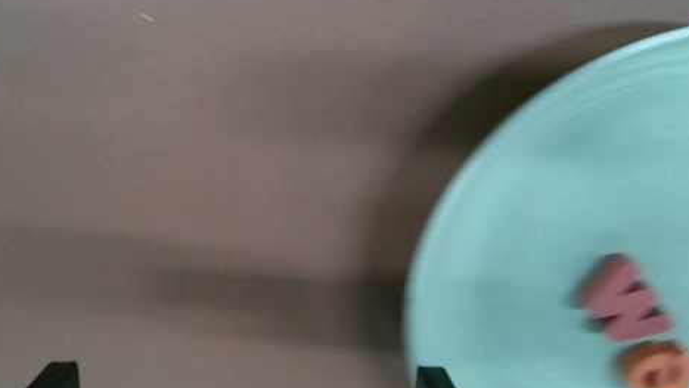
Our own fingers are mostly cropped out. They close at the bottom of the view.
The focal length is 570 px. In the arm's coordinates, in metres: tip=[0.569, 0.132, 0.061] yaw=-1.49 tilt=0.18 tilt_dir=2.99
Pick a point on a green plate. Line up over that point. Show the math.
Green plate: pixel (551, 198)
Spot straight below the gripper: (267, 272)
Gap right in the image ≈ 0.104 m
Gap up in the image ≈ 0.034 m
Image right, in the arm's axes = (cos(yaw), sin(yaw)) = (cos(-1.49), sin(-1.49)) = (0.081, -0.997)
Image up, in the arm's axes = (-sin(yaw), cos(yaw)) = (0.997, 0.081)
Move = gap right · image right + gap up · image up = 0.104 · (0.081, -0.997) + 0.034 · (0.997, 0.081) = (0.042, -0.101) m
New position = tip + move = (0.569, 0.132) + (0.042, -0.101) = (0.611, 0.031) m
Distance to move = √(0.042² + (-0.101)²) = 0.109 m
Lined up to begin with (within 0.02 m)? 0.109 ≥ 0.02, so no
